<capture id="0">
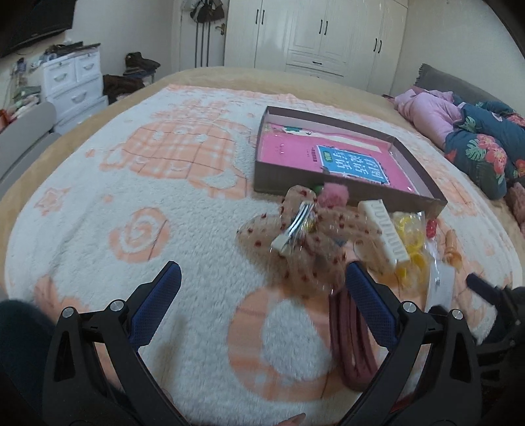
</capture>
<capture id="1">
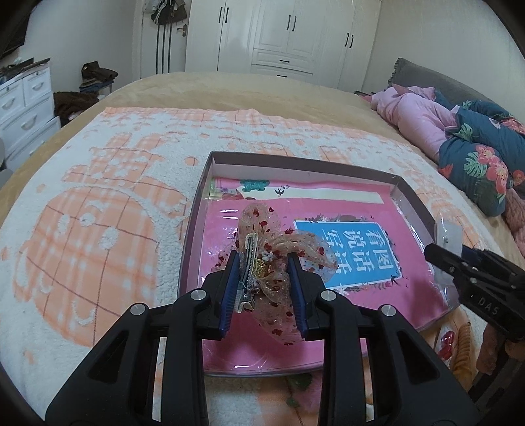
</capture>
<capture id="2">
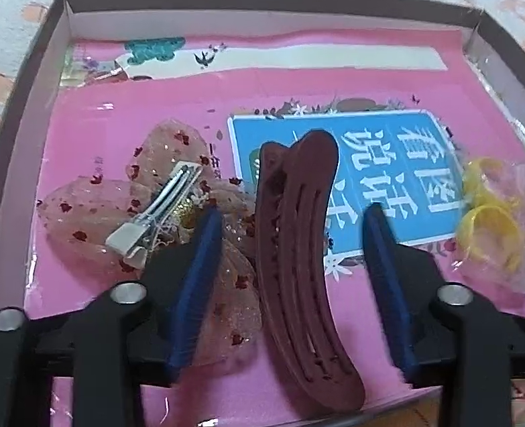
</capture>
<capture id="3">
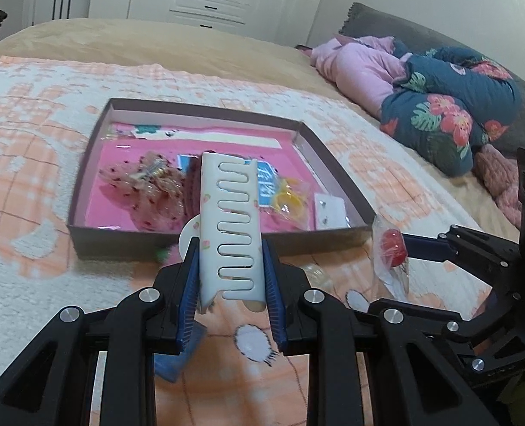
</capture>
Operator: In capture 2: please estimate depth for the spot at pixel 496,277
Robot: 16.6 cm
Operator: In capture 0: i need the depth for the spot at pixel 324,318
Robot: 13.1 cm
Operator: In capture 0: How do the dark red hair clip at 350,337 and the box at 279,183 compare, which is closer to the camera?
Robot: the dark red hair clip
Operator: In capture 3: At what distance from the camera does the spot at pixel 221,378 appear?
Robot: 14.9 cm
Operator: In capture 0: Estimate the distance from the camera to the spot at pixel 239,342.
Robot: 11.6 cm
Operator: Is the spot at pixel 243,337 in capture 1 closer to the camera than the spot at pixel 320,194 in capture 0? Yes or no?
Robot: yes
